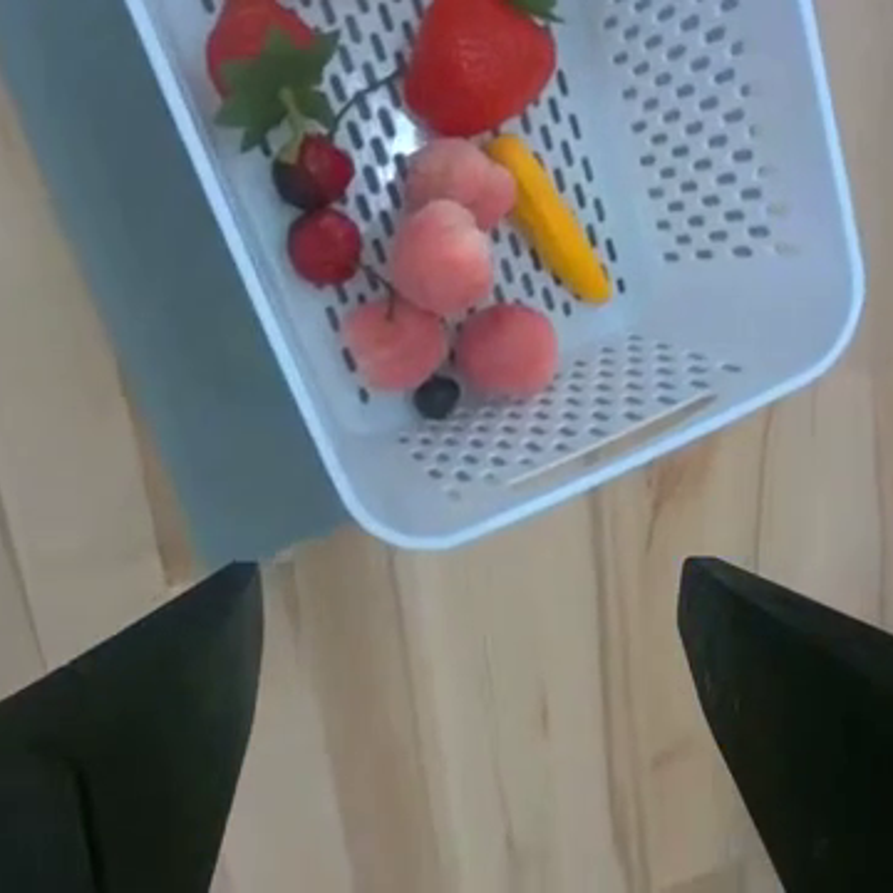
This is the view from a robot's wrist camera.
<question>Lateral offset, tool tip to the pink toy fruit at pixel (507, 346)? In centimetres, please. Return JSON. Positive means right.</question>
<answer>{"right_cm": 2.3}</answer>
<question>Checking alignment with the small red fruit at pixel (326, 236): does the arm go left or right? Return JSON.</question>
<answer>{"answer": "left"}</answer>
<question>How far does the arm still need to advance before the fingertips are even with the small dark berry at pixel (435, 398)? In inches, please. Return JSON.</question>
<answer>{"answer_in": 6.2}</answer>
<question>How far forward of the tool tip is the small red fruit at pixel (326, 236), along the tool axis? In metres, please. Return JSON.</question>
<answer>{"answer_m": 0.154}</answer>
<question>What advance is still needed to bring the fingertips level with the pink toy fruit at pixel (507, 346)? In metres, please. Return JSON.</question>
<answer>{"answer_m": 0.150}</answer>
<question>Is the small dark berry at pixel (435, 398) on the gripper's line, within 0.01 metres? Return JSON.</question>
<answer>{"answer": false}</answer>
